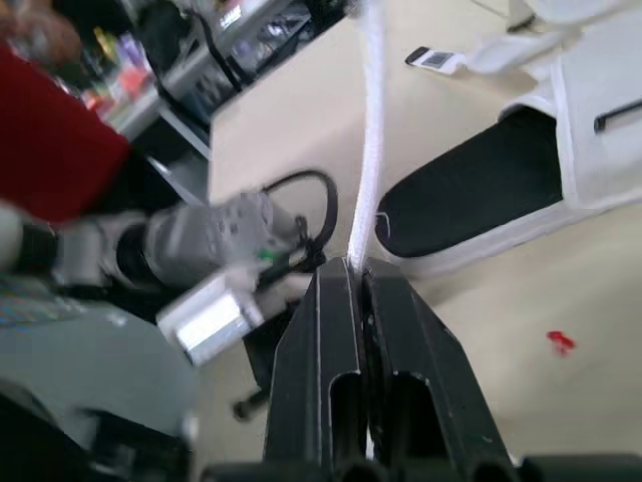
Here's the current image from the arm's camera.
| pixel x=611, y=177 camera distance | 18.7 cm |
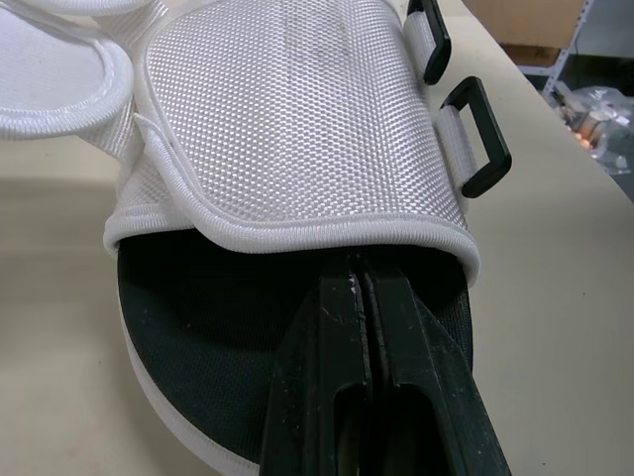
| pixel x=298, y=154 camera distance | 9.4 cm |
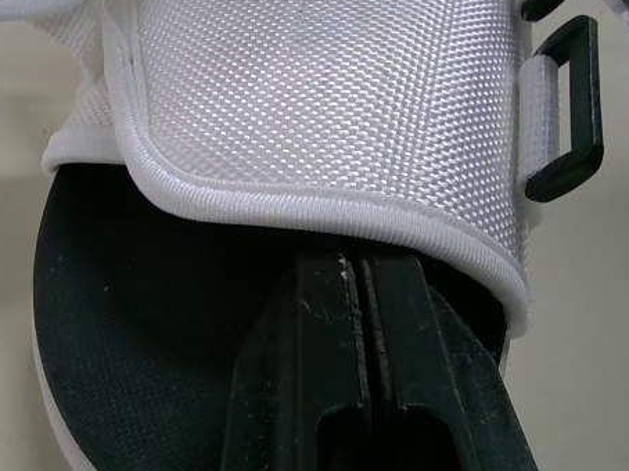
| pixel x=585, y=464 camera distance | 9.9 cm |
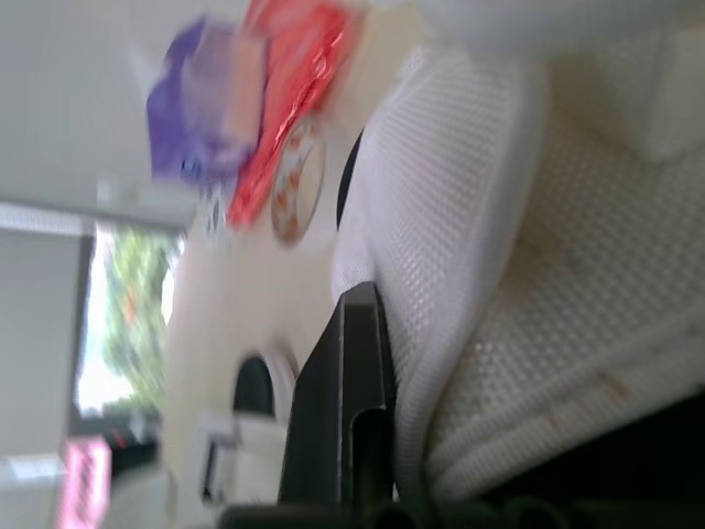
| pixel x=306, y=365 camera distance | 6.8 cm |
